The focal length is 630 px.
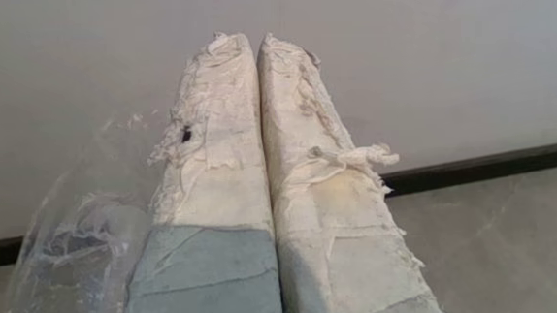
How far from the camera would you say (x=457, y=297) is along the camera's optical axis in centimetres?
84.1

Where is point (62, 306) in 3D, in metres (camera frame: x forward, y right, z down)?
(0.553, -0.192, 0.133)

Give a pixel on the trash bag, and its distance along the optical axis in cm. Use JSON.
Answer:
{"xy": [66, 295], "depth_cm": 55.6}

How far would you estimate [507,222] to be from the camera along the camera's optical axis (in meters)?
0.922

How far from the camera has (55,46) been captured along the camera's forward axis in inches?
24.30

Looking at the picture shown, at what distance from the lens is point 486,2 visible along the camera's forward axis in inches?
29.38

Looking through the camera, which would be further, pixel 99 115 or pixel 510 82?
pixel 510 82

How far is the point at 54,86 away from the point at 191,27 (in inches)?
6.38

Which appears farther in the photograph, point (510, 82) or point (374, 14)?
point (510, 82)

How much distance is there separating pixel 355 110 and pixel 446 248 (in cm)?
22.7

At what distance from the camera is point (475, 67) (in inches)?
32.42

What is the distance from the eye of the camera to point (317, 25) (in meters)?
0.698

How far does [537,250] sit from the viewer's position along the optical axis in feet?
2.930

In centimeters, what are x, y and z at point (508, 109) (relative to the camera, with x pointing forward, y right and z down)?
(90.8, 31.4, -6.7)

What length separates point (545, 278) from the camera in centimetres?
86.7

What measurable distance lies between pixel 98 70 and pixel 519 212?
618 mm

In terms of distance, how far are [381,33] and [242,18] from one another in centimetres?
17.3
